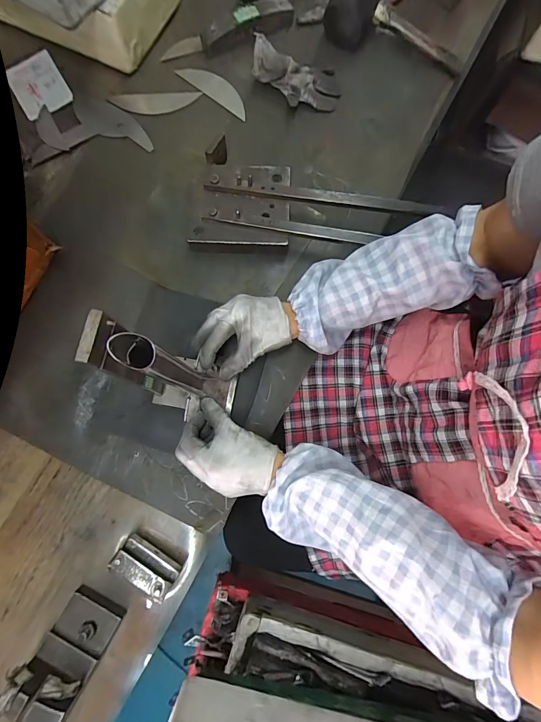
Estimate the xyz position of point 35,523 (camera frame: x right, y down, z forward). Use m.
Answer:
(-0.290, 0.200, 0.431)

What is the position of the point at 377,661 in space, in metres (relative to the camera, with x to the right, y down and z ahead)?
(0.155, 0.435, 0.507)

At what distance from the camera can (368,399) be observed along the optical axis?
496 millimetres

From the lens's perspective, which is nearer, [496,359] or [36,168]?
[496,359]

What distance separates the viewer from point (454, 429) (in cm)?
38.1

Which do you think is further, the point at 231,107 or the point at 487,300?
the point at 231,107

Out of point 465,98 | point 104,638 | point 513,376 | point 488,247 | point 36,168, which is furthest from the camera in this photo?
point 465,98

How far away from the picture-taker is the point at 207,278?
497 millimetres

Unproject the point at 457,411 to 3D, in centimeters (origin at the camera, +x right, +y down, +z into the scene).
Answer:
(20.4, 5.5, 38.1)

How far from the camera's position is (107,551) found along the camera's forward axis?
1.387 ft

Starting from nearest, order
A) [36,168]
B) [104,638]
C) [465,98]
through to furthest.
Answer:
[104,638], [36,168], [465,98]

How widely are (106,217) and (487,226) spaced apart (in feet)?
1.599

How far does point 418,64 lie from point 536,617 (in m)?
0.736

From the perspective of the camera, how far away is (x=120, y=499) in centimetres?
43.5

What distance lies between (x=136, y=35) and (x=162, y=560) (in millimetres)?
736

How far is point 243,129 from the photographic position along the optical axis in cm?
55.0

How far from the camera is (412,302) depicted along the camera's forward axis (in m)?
0.410

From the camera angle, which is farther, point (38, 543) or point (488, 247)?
point (38, 543)

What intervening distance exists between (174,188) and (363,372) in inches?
14.99

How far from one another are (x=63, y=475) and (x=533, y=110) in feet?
5.506

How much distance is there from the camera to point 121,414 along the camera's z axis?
45.4cm

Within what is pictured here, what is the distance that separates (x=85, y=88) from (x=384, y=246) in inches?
21.39

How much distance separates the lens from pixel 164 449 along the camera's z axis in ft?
1.474
